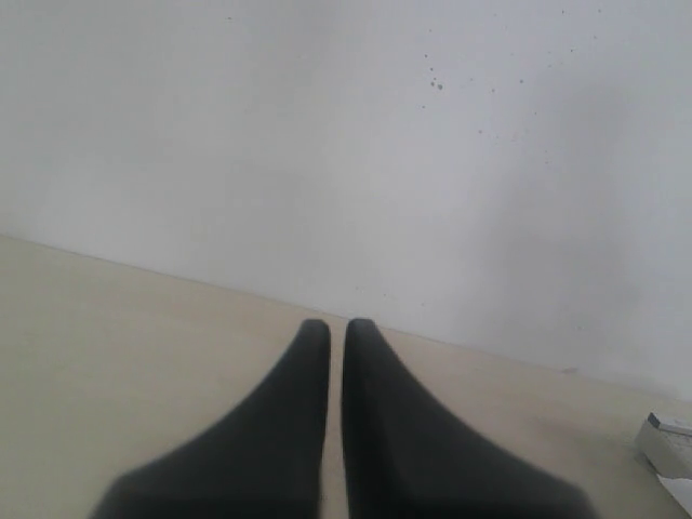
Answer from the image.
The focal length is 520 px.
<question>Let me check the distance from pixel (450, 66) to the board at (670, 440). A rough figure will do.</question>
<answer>About 0.47m.</answer>
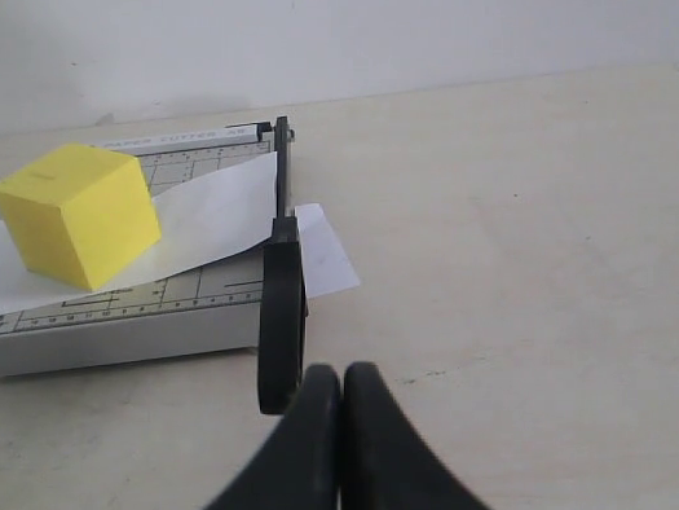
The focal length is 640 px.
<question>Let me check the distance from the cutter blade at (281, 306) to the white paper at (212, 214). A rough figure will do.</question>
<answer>About 0.15m.</answer>
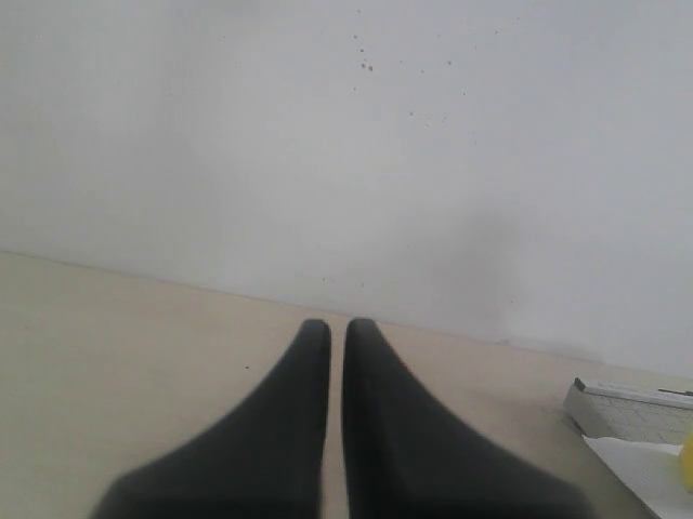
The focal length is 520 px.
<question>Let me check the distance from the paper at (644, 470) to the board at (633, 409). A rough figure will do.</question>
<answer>About 0.12m.</answer>
